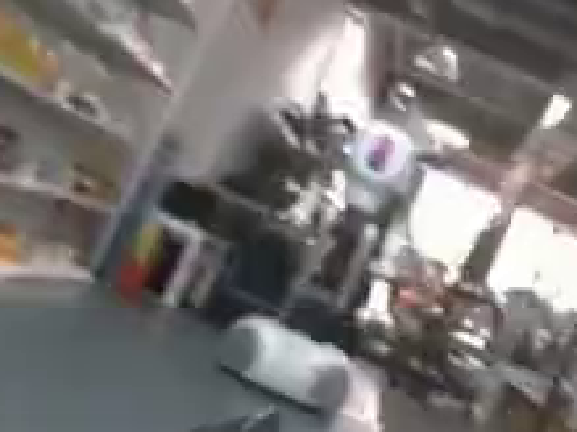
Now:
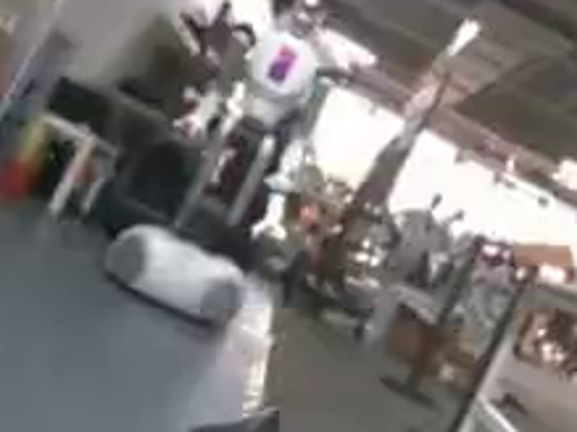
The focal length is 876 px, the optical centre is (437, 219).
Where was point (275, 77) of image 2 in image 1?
[373, 165]
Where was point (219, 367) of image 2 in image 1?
out of view
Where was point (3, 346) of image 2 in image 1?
out of view
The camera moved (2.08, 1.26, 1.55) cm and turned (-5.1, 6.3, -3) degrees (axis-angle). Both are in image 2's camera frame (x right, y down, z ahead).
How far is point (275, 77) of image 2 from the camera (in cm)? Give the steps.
Match in image 1: (373, 165)
Lens distortion: small
With the camera's turn undone = (373, 165) rotated by (5.1, -6.3, 3) degrees = (279, 79)
Disparity in x = 279 − 275 = 4 px, too small to triangulate
Depth ≈ 405.6 cm
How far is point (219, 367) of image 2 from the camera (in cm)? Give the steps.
Match in image 1: out of view, so can't triangulate
Depth ≈ 337.6 cm
